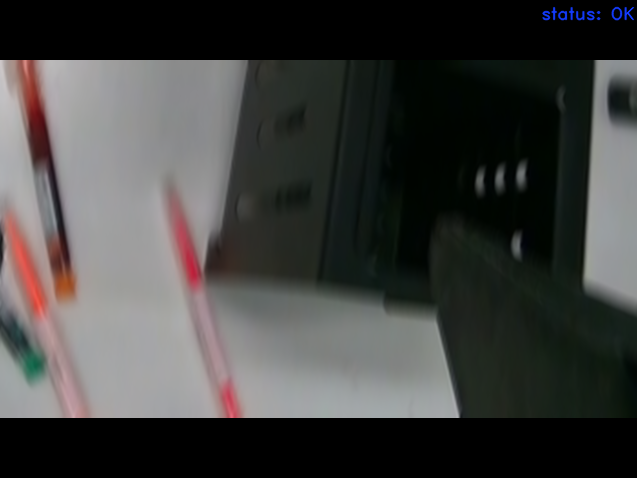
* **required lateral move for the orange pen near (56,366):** left
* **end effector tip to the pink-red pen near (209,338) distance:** 19.7 cm
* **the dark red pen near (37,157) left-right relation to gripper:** left
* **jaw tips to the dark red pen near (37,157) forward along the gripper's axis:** 11.8 cm
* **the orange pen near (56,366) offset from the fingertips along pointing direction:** 4.1 cm
